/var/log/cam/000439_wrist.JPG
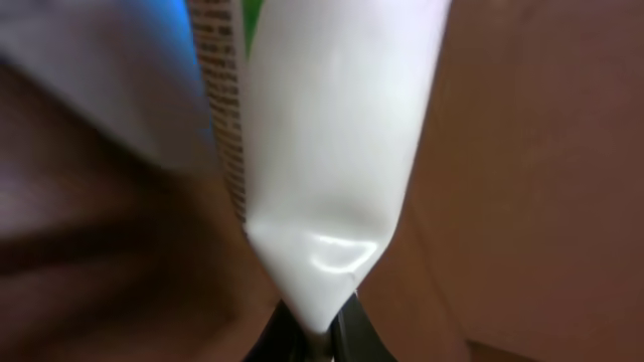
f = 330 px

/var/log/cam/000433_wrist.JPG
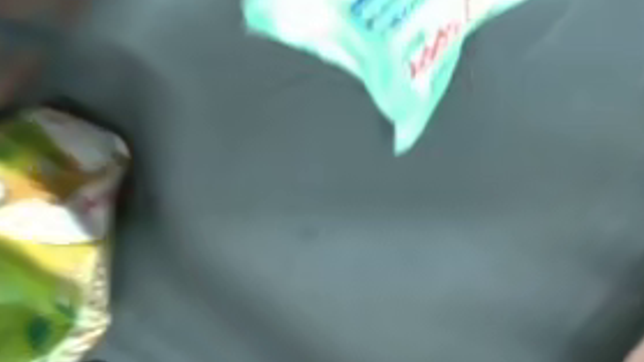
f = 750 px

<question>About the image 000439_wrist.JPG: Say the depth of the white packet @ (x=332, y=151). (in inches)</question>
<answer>From the lens, the white packet @ (x=332, y=151) is about 2.5 inches away.</answer>
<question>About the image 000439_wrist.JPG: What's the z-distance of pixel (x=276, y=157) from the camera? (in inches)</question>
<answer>Relative to the camera, pixel (x=276, y=157) sits at a depth of 2.5 inches.</answer>
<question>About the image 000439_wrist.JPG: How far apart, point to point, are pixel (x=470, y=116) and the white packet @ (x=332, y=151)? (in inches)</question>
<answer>The segment joining pixel (x=470, y=116) and the white packet @ (x=332, y=151) has a length of 9.6 inches.</answer>
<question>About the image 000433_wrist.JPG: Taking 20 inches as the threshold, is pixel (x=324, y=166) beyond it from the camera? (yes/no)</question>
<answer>No.</answer>
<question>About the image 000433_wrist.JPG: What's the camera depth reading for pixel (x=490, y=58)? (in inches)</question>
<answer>Seen from the camera, pixel (x=490, y=58) lies at a depth of 10.7 inches.</answer>
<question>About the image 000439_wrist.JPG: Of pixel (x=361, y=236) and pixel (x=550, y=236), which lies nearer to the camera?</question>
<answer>Measured from the camera, the closer of pixel (x=361, y=236) and pixel (x=550, y=236) is pixel (x=361, y=236).</answer>
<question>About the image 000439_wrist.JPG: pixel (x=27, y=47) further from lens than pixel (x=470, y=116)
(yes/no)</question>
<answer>No.</answer>
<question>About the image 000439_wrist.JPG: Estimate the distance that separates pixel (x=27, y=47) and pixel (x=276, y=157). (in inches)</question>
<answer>Going straight from pixel (x=27, y=47) to pixel (x=276, y=157) covers 4.0 inches.</answer>
